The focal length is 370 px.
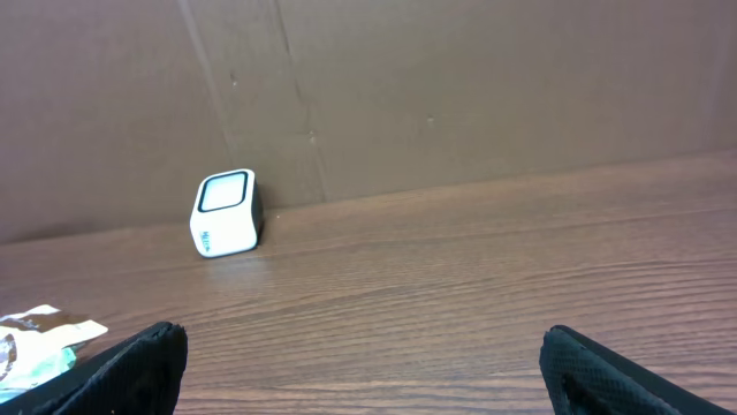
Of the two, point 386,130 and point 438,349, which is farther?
point 386,130

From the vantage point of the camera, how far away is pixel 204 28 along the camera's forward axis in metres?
0.559

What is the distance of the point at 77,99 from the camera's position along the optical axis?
2.058 feet

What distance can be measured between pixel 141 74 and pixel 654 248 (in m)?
0.740

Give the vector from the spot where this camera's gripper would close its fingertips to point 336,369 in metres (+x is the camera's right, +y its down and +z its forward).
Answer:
(-0.024, 0.105, 0.224)

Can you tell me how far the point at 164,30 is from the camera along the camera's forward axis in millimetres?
565

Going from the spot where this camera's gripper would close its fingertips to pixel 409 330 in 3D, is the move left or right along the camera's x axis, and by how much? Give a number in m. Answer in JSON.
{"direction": "right", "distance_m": 0.041}

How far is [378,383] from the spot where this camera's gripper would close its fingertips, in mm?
230

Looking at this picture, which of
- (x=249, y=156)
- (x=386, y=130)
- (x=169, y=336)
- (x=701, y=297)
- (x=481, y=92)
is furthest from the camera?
(x=249, y=156)

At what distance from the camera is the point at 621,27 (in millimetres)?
505

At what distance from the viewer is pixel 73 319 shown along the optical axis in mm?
448

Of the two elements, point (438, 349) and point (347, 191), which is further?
point (347, 191)

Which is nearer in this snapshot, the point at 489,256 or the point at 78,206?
the point at 489,256

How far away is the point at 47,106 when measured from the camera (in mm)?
639

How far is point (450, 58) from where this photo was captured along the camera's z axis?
0.542 metres

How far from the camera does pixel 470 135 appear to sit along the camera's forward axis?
58.6cm

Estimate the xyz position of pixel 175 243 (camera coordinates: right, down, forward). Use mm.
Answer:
(-311, 62, 611)

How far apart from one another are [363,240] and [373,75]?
0.249 metres

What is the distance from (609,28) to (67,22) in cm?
80.2

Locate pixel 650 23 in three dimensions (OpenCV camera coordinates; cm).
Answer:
(38.4, -24.6, 50.0)

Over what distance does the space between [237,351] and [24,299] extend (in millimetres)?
407

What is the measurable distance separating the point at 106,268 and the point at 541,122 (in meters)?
0.710

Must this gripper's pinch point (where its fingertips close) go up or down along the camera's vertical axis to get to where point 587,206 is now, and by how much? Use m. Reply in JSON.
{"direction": "up", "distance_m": 0.033}

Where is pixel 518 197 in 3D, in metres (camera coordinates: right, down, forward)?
(0.221, -0.012, 0.537)

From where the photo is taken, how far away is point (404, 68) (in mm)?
555

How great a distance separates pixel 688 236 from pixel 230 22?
25.22 inches

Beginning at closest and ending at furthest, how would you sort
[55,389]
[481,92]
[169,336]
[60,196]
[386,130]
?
[55,389] → [169,336] → [481,92] → [386,130] → [60,196]
